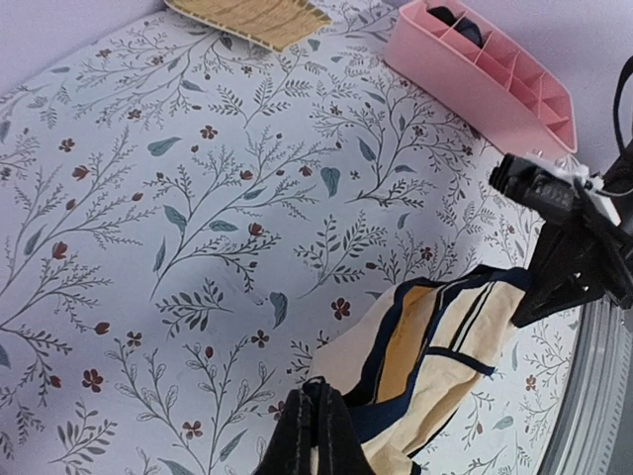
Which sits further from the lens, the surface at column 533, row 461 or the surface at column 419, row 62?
the surface at column 419, row 62
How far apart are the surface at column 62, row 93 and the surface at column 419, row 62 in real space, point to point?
43.6cm
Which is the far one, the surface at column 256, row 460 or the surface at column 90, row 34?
the surface at column 90, row 34
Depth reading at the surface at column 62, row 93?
27.5cm
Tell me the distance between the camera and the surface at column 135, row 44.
33.0cm
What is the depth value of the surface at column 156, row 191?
26.2cm
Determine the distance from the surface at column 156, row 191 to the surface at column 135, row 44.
22.6cm
